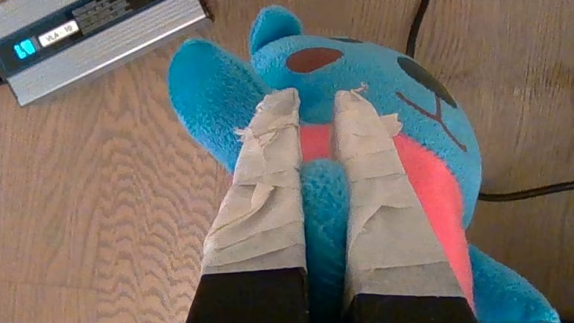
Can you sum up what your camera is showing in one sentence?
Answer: My two tape-wrapped gripper fingers are around part of a blue and pink plush toy on a wood-look surface, with a silver device nearby.
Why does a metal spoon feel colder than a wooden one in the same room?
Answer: Metal conducts heat away from the skin faster than wood does.
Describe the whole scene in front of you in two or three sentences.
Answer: A blue plush toy with a pink belly lies on a brown wood-grain surface, and my two fingers, wrapped in pale, frayed tape, are on either side of one of its limbs. A silver, box-shaped device with a dark label is in the upper left corner. A thin black cable runs behind the toy on the right.
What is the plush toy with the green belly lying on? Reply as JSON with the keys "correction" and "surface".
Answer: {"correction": "The plush toy's belly is pink, not green.", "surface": "a brown wood-grain surface"}
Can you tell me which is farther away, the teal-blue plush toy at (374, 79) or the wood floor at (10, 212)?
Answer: the wood floor
